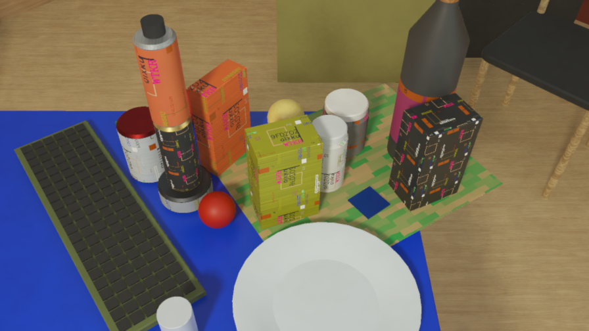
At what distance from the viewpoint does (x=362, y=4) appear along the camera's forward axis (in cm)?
218.4

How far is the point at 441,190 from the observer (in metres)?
0.849

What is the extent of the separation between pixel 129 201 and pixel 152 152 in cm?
8.6

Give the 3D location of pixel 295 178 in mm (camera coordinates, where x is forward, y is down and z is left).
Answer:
(767, 19, -1)

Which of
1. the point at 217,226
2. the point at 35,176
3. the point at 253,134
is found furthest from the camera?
the point at 35,176

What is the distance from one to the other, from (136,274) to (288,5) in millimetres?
1654

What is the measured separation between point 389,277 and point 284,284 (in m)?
0.149

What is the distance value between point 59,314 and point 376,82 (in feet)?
6.476

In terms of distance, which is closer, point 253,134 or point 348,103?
point 253,134

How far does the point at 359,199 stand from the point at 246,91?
25.0 centimetres

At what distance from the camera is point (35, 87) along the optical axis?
2.435 meters

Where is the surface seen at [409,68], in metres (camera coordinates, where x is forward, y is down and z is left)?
(0.794, -0.144, -0.171)

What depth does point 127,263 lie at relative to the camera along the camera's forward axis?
76.6 cm

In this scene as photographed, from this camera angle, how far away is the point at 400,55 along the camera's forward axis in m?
2.366

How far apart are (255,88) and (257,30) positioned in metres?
0.479

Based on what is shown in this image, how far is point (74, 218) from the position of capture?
81.7 cm

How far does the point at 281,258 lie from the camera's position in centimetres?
77.7

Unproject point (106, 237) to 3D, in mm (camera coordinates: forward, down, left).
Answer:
(793, 107, 279)

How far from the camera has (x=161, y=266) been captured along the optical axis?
0.759m

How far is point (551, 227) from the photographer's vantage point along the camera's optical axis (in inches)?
75.41

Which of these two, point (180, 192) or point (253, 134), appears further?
point (180, 192)

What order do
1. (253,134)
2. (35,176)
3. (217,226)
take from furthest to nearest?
(35,176)
(217,226)
(253,134)

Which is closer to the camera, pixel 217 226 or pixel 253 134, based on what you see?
pixel 253 134
